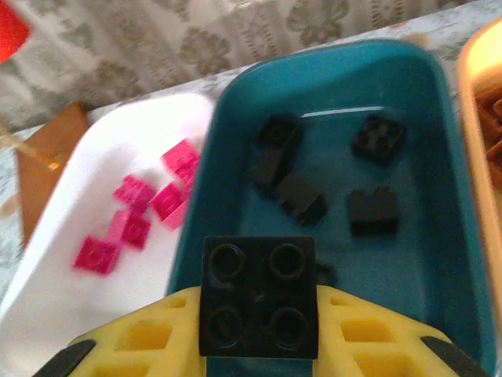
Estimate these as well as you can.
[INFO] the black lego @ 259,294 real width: 31 mm.
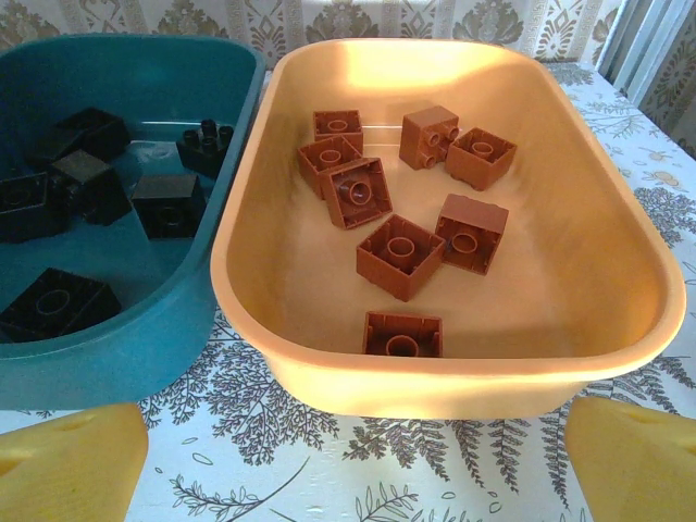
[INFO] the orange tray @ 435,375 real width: 162 mm.
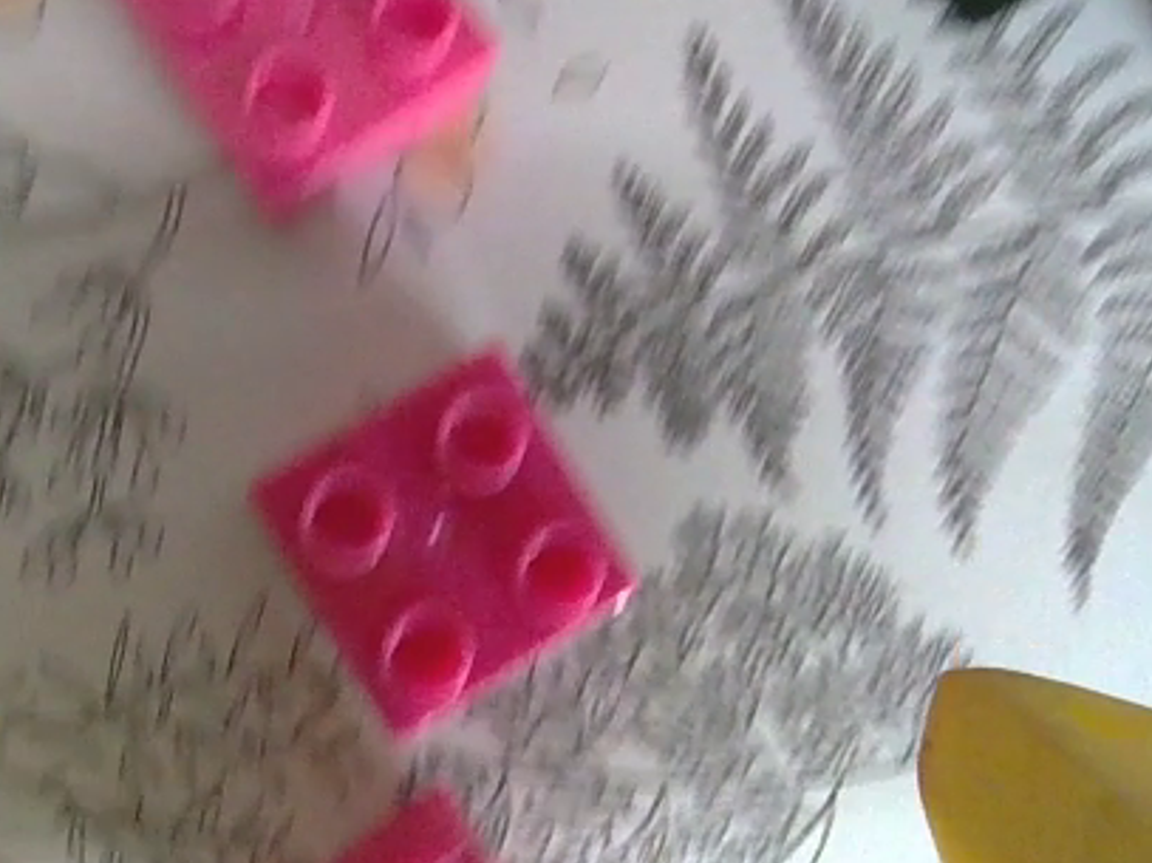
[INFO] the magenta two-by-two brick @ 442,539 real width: 30 mm.
